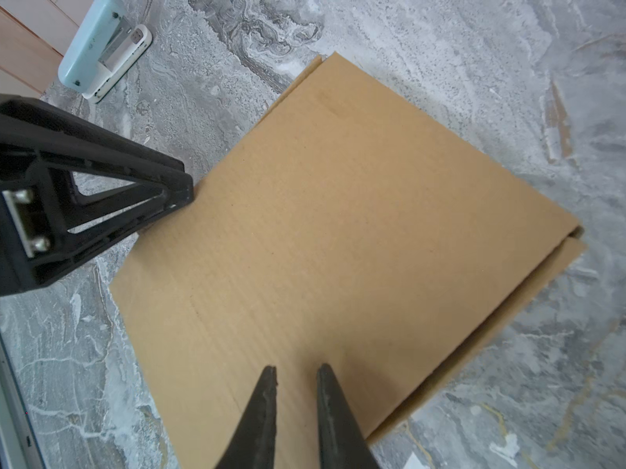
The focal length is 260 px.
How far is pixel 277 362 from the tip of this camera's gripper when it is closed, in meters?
0.025

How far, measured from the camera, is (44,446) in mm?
216

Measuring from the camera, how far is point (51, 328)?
0.798 feet

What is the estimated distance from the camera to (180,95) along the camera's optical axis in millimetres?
264

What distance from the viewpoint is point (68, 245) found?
11.3 cm

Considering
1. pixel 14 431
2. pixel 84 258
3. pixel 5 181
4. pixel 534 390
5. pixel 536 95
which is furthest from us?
pixel 14 431

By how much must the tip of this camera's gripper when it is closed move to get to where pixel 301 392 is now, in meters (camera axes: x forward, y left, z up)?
(0.016, 0.000, -0.013)

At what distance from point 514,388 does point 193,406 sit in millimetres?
165

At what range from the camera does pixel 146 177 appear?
132 mm

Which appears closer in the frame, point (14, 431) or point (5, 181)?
point (5, 181)

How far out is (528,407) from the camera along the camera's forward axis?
14.1 centimetres

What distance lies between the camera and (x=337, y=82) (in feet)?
0.459

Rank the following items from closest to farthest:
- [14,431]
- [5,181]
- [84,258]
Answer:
[5,181]
[84,258]
[14,431]

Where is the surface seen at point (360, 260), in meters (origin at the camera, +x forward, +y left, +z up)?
(0.117, -0.021, -0.011)

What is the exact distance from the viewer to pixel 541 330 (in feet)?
0.481

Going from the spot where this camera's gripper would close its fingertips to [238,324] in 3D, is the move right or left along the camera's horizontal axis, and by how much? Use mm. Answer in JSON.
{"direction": "left", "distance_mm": 32}

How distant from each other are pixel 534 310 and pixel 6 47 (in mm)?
644

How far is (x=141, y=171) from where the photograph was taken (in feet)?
0.428

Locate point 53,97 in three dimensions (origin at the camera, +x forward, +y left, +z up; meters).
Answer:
(0.331, 0.350, 0.173)

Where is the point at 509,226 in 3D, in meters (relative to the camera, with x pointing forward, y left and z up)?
(0.103, -0.074, 0.003)

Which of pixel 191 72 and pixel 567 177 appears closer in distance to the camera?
pixel 567 177

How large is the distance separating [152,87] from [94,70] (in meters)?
0.071

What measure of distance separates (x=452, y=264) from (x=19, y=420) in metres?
0.380

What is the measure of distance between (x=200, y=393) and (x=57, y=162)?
11.7 centimetres

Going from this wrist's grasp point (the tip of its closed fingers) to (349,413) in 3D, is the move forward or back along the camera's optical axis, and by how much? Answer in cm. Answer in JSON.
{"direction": "back", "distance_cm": 2.4}

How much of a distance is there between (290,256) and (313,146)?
0.179 ft
